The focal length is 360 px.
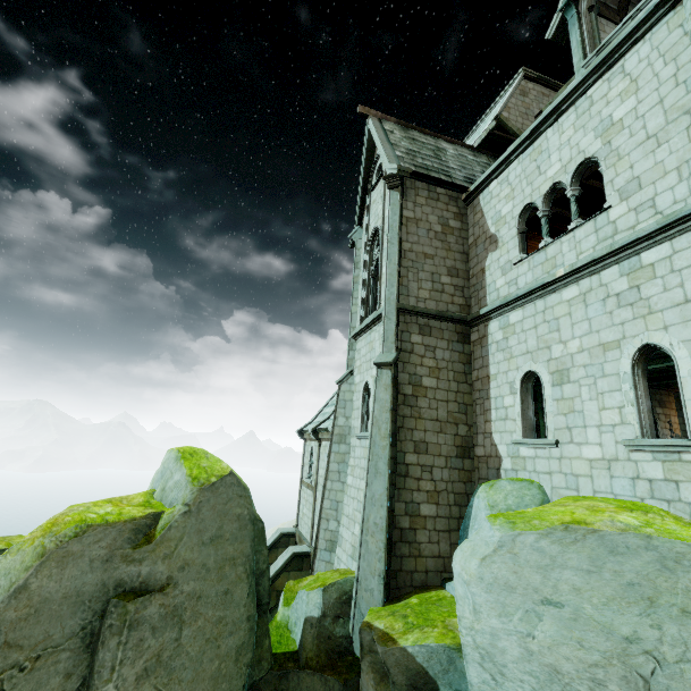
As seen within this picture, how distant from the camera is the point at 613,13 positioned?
37.5ft

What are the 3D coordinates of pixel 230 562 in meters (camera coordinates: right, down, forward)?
(-2.17, 4.11, 6.91)

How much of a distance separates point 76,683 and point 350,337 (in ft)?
41.4

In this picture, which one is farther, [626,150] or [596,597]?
[626,150]

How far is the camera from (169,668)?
569cm

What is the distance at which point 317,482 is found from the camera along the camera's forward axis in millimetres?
19019

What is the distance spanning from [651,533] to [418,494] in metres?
6.07

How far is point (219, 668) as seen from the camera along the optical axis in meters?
6.26

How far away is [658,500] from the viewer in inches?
268

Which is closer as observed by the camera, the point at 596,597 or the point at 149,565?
the point at 596,597

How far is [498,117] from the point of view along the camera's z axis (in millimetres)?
16673

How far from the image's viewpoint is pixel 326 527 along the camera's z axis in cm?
1398

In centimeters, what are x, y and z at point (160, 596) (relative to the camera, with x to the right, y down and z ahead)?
(-297, 402, 584)

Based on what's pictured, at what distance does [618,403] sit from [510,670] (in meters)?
5.47

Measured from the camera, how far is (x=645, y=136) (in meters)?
8.06

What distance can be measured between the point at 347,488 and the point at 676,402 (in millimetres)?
17964

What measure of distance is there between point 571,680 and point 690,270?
23.4 feet

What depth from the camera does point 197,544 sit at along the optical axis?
21.5 ft

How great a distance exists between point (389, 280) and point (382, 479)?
6519 millimetres

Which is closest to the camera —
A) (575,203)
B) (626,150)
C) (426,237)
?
(626,150)

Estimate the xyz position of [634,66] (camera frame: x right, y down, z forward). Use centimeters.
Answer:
(681, -657, 853)

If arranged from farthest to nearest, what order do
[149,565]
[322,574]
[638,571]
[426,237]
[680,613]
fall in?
1. [426,237]
2. [322,574]
3. [149,565]
4. [638,571]
5. [680,613]
